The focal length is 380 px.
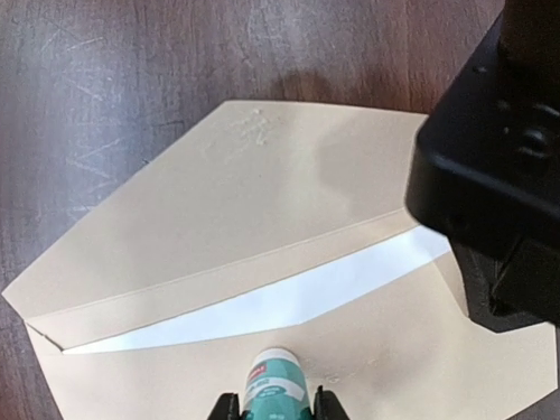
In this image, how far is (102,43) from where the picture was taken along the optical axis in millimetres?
131

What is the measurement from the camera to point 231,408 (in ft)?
0.270

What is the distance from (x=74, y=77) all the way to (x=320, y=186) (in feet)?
0.349

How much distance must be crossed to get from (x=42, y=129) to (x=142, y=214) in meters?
0.058

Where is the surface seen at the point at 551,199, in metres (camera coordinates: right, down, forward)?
(0.035, -0.001, 0.040)

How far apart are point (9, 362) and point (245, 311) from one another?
0.112 metres

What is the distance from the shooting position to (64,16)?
13.1cm

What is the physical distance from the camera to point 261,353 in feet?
0.428

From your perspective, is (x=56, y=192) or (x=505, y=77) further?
(x=56, y=192)

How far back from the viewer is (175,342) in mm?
130

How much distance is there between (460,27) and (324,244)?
0.355ft

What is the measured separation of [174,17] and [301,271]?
10.9 centimetres

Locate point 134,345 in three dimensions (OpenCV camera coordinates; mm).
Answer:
(-54, 51, 130)

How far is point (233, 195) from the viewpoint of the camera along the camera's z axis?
0.132 meters

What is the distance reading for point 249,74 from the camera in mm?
133

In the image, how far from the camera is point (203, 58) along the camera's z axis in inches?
5.23

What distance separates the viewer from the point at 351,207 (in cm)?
13.3

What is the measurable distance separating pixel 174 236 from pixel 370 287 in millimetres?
72

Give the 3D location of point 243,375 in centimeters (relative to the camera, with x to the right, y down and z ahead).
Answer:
(-1.3, 6.1, 13.1)

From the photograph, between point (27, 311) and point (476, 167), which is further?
point (27, 311)

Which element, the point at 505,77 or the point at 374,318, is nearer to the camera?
the point at 505,77
